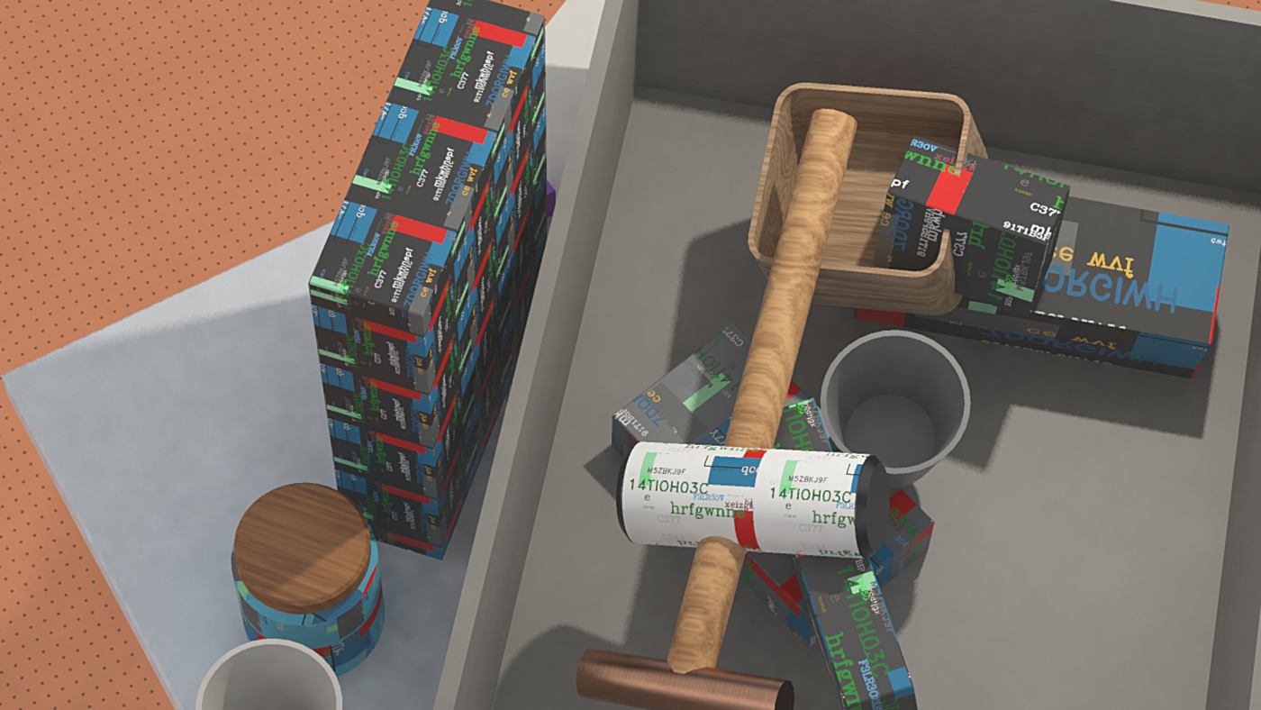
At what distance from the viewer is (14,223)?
2.60 m

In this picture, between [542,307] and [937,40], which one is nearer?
[542,307]

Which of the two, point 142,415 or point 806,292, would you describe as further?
point 142,415

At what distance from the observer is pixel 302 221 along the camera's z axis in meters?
2.60

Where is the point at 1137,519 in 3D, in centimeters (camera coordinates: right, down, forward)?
(28.4, 9.2, 181.1)

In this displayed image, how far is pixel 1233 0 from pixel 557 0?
570 millimetres

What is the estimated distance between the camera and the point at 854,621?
1.63 m

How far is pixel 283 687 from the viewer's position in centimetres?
170.6

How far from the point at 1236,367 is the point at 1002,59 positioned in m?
0.22

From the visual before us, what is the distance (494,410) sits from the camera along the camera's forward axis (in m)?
1.82

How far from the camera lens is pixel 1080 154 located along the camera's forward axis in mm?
1915

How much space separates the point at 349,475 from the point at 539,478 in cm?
11.5

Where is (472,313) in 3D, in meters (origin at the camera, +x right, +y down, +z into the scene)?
(-0.082, -0.022, 1.671)

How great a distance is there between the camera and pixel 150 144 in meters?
2.63

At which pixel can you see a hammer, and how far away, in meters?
(747,430), 1.673 meters

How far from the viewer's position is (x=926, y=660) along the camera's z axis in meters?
1.77

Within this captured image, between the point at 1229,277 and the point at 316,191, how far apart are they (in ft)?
3.12

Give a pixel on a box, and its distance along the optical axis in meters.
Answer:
[435,269], 1.561 meters
